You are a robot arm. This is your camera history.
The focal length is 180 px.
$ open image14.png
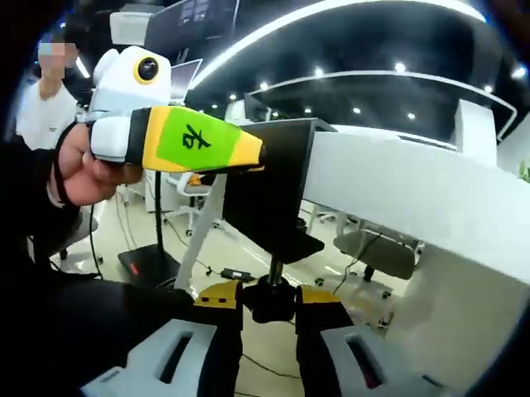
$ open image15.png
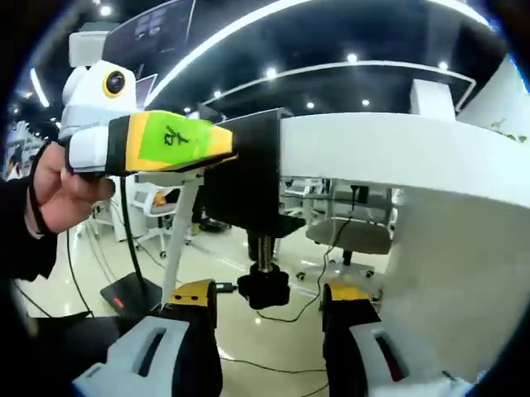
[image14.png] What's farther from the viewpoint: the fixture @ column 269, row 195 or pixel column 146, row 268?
Pixel column 146, row 268.
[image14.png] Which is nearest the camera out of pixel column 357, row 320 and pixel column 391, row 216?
Pixel column 391, row 216.
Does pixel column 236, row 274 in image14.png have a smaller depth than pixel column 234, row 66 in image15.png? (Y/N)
Y.
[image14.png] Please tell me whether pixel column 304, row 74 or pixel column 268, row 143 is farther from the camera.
Pixel column 304, row 74.
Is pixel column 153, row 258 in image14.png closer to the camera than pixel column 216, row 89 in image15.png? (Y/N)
Y.
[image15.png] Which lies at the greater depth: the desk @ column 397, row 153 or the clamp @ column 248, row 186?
The clamp.
